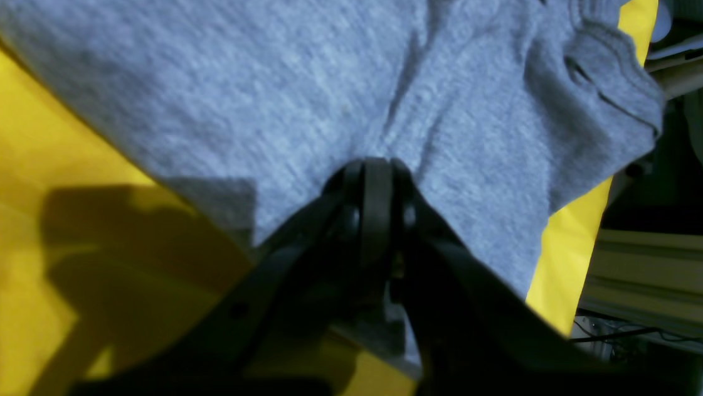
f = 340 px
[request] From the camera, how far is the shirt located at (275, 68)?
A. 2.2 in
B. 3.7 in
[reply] B. 3.7 in
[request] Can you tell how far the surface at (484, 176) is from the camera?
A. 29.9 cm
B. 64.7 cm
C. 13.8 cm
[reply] C. 13.8 cm
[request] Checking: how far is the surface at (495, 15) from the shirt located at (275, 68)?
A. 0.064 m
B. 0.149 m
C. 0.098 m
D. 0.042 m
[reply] C. 0.098 m
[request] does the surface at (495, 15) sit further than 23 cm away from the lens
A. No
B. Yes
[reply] A. No
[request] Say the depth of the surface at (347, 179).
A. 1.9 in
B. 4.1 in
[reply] B. 4.1 in
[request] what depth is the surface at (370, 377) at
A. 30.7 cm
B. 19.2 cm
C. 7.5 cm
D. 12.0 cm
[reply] D. 12.0 cm
